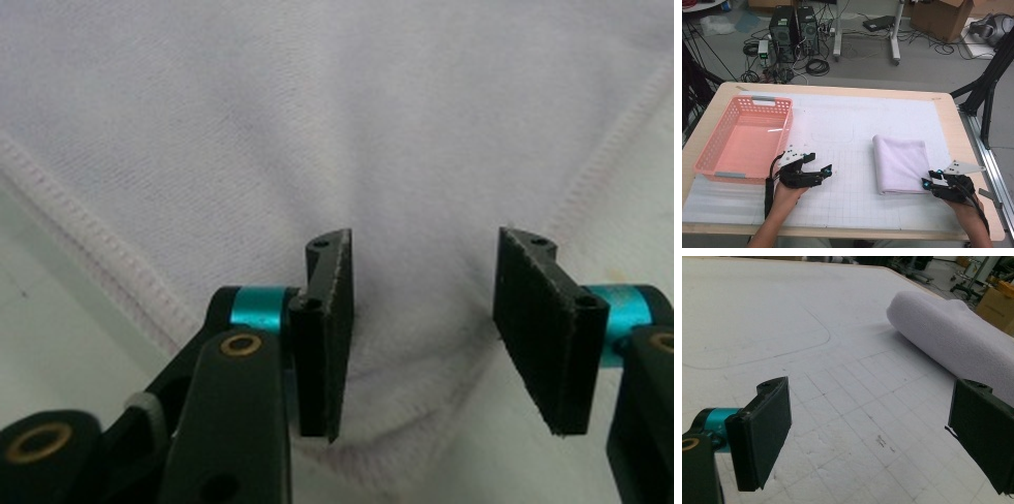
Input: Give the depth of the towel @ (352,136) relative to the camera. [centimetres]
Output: 15.4 cm
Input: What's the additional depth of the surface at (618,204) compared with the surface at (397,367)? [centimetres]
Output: 4.3 cm
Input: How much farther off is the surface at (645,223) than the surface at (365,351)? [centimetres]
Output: 3.6 cm
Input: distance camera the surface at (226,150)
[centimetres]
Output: 15.5 cm
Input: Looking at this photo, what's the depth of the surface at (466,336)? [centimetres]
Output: 10.0 cm
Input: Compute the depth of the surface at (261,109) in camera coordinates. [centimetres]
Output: 16.4 cm
